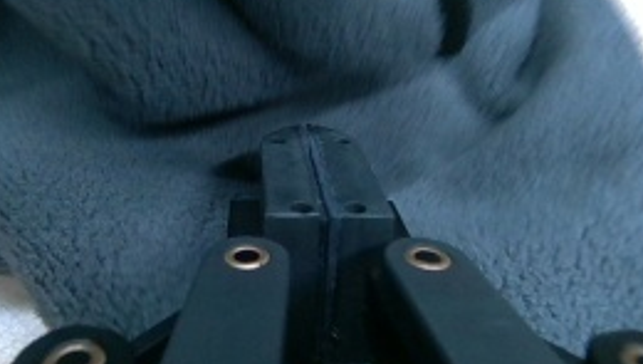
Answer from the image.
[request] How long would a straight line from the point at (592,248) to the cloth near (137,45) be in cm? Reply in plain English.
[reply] They're about 9.1 centimeters apart.
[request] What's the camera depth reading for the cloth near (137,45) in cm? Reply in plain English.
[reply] Somewhere near 8.9 centimeters.
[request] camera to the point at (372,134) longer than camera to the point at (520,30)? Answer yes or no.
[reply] No.
